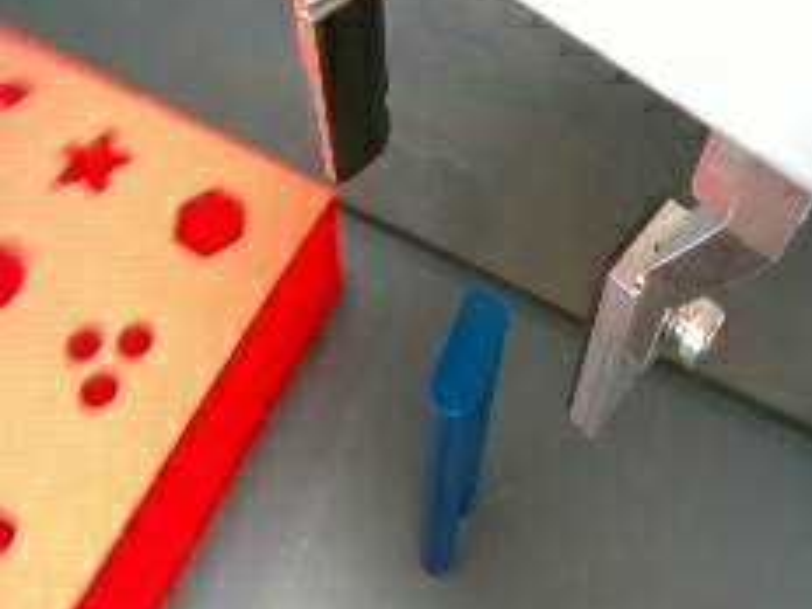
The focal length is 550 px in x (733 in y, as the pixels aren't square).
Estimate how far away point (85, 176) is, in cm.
26.5
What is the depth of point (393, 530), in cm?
24.7
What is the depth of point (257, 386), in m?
0.251
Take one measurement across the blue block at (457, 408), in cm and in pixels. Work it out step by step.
Physical span ~ 10.2 cm
Edge pixels: (427, 572), (480, 289)
Span in pixels = sqrt((480 - 427)**2 + (572 - 289)**2) = 288 px
